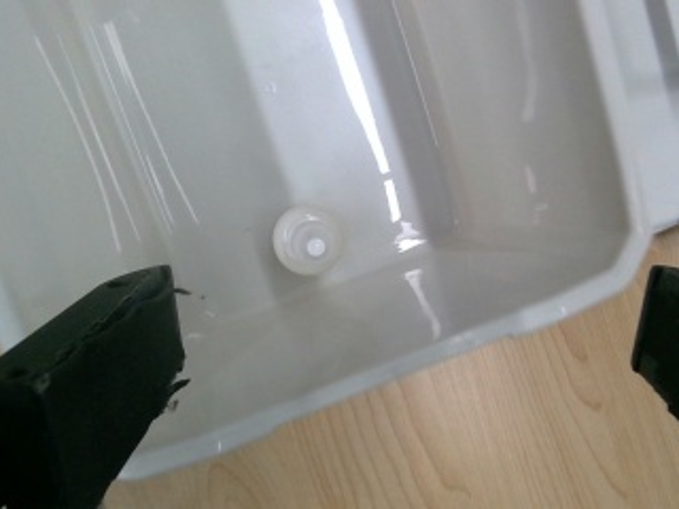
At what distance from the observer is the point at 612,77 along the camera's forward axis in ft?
0.74

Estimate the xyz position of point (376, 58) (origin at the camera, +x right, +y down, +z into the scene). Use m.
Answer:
(0.020, -0.104, 0.243)

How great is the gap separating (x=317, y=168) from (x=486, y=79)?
0.10m

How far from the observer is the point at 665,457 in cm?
28.2

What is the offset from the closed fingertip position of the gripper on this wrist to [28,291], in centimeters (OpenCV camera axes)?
(-9.7, 0.3, 1.4)

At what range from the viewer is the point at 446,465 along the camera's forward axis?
268 millimetres

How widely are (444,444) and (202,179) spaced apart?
0.659ft

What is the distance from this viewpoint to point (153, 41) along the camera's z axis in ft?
0.76

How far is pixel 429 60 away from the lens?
0.24 meters

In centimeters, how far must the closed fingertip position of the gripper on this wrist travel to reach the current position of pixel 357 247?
13.9

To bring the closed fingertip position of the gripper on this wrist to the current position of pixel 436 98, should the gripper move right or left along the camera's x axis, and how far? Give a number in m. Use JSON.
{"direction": "right", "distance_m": 0.037}

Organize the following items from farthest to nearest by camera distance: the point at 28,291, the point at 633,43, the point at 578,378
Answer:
the point at 578,378
the point at 633,43
the point at 28,291

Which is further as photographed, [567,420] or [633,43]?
[567,420]

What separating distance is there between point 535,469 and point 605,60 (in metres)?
0.24

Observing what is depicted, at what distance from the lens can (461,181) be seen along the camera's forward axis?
0.25 meters

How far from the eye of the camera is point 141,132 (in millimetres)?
235

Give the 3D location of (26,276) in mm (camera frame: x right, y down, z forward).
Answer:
(-83, 6, 127)

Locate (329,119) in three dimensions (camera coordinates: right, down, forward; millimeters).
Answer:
(-5, -71, 243)

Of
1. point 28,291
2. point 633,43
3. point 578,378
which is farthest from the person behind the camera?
point 578,378

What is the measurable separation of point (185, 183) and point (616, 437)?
0.30m

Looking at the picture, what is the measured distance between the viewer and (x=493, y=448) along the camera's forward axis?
27.0cm

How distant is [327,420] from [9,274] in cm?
18.1

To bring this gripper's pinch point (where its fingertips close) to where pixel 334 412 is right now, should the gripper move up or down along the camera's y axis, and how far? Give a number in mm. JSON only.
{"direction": "down", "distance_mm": 82}

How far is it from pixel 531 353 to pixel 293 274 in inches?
5.79

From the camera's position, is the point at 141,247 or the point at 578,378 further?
the point at 578,378

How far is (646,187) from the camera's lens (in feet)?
0.77
